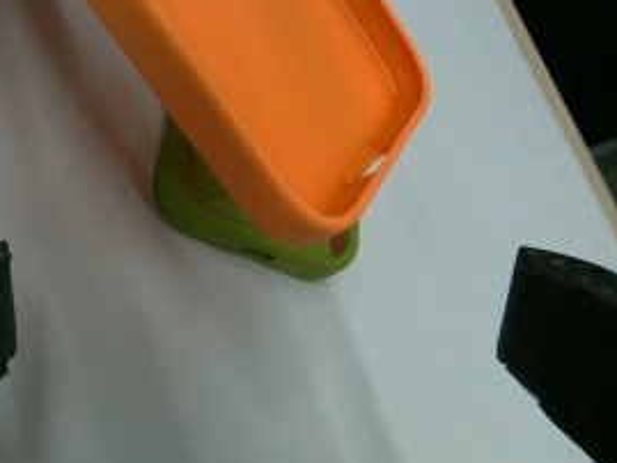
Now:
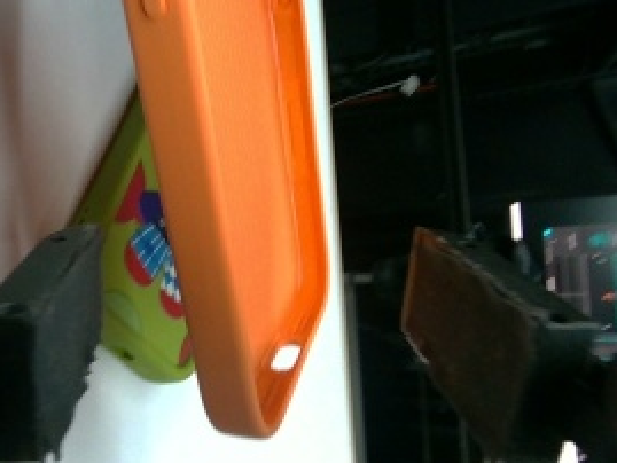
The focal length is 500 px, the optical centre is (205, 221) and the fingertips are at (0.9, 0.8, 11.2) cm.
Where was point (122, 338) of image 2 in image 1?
[250, 238]
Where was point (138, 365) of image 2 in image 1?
[282, 264]
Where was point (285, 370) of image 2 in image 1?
[370, 173]
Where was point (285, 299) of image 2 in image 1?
[375, 116]
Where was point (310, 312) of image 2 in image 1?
[408, 112]
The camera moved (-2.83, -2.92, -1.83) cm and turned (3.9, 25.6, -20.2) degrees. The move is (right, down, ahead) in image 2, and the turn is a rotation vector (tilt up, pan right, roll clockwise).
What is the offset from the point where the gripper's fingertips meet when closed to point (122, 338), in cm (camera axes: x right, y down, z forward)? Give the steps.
Match in image 1: (250, 238)
Lens distortion: small
Corrected for the turn = (250, 238) rotated by (-3.9, -25.6, 20.2) degrees = (7, 248)
Parallax in x = 7 − 122 = -115 px
Pixels from centre = 7 − 205 = -198 px
Depth = (focal length × move right − pixels from centre × move ahead) / parallax = (500 × (-2.83) − (-198) × (-1.83)) / (-115) = (-1415 − 362.34) / (-115) = -1777.34 / (-115) = 15.5 cm
Right of the camera = (x − centre x) × depth / focal length = (122 − 205) × 15.5 / 500 = -2.6 cm
Down from the camera = (y − centre y) × depth / focal length = (338 − 221) × 15.5 / 500 = 3.6 cm
From the fingertips = (right, down, depth) − fingertips = (-2.6, 3.6, 15.5) − (0.9, 0.8, 11.2) = (-3.5, 2.8, 4.3) cm
Would closing now pinch that exact spot? no
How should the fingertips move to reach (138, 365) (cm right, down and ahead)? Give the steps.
Match in image 1: (282, 264)
Lens distortion: small
Corrected for the turn = (282, 264) rotated by (-3.9, -25.6, 20.2) degrees = (31, 285)
Parallax in x = 31 − 138 = -107 px
Pixels from centre = 31 − 205 = -174 px
Depth = (focal length × move right − pixels from centre × move ahead) / parallax = (500 × (-2.83) − (-174) × (-1.83)) / (-107) = (-1415 − 318.42) / (-107) = -1733.42 / (-107) = 16.2 cm
Right of the camera = (x − centre x) × depth / focal length = (138 − 205) × 16.2 / 500 = -2.2 cm
Down from the camera = (y − centre y) × depth / focal length = (365 − 221) × 16.2 / 500 = 4.7 cm
From the fingertips = (right, down, depth) − fingertips = (-2.2, 4.7, 16.2) − (0.9, 0.8, 11.2) = (-3.1, 3.9, 5.0) cm
Would closing now pinch that exact spot? no
